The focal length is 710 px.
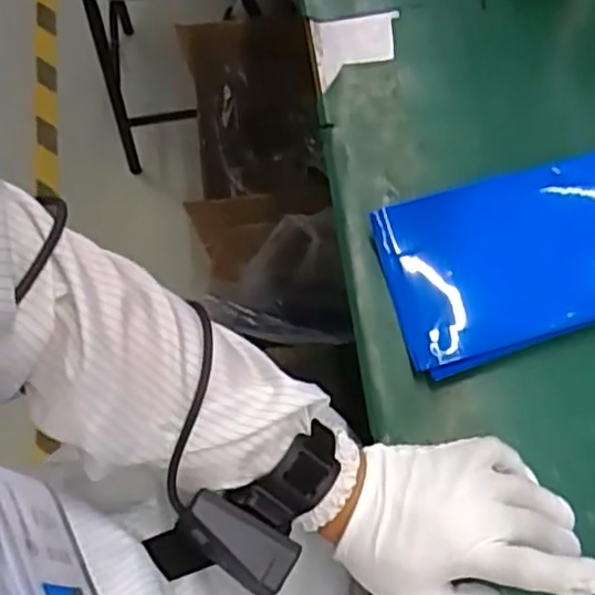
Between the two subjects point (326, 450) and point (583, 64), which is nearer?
point (326, 450)

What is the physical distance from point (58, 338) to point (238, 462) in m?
0.118

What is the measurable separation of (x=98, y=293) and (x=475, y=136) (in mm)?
362

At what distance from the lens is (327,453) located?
43.3cm

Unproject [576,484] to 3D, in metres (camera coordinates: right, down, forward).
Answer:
(0.187, 0.126, 0.453)

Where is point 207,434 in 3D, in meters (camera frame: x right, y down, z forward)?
(-0.047, 0.076, 0.409)

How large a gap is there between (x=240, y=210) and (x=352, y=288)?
1.611 ft

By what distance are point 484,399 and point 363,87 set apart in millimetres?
277

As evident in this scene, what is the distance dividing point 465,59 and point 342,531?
426 millimetres

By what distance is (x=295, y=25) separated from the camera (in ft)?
3.392

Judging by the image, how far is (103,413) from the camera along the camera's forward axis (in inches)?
14.72

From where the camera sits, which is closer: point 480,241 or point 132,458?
point 132,458

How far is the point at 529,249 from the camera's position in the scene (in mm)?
504

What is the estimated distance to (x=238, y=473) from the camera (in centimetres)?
41.5

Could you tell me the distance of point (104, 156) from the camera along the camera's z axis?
1.621m

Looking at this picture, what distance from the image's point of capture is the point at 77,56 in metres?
1.453

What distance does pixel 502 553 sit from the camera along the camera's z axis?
0.388 metres

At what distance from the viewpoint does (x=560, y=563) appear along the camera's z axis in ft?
1.226

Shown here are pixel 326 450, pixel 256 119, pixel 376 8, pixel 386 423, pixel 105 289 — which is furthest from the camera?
pixel 256 119

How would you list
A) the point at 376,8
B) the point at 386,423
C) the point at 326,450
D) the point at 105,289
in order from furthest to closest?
the point at 376,8
the point at 386,423
the point at 326,450
the point at 105,289

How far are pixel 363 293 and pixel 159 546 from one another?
216mm

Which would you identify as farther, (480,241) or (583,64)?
(583,64)

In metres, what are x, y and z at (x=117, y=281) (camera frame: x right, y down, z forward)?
(-0.090, -0.008, 0.389)
